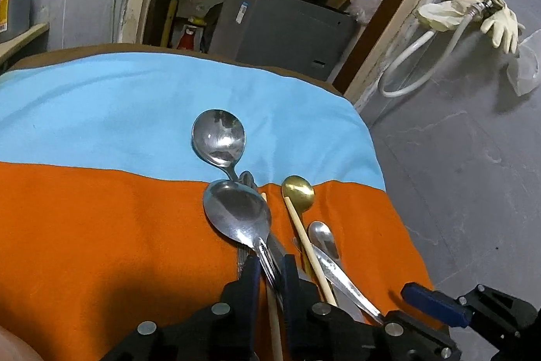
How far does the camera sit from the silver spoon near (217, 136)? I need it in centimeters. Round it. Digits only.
17

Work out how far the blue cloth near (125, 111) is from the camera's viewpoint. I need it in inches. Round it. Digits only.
6

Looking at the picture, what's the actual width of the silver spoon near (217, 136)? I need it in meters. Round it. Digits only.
0.04

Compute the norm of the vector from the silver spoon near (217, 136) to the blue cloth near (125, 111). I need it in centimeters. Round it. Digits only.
8

